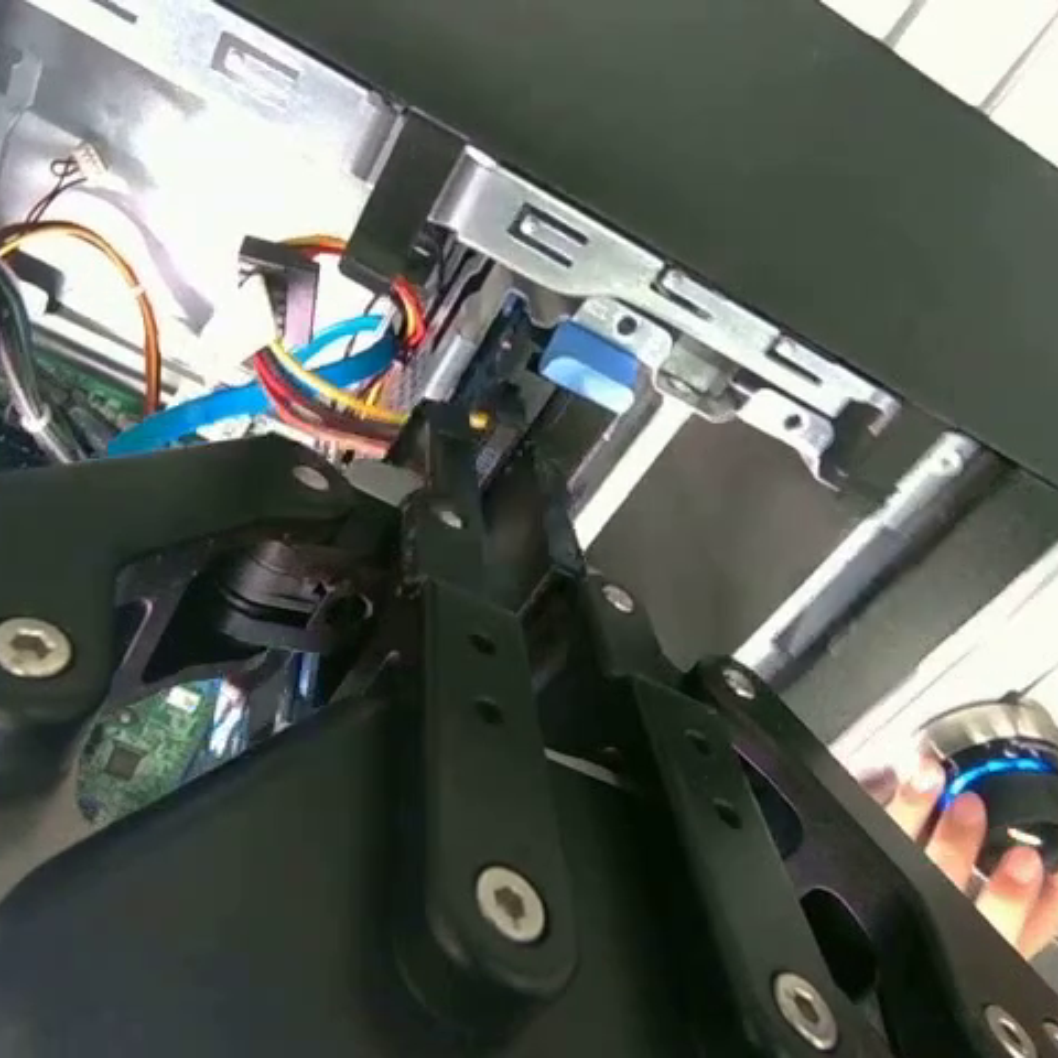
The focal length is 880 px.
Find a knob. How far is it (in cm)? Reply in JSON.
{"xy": [999, 805], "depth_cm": 37.1}
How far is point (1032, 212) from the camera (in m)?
0.12
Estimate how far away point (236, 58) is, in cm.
11.8
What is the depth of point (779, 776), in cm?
10.6
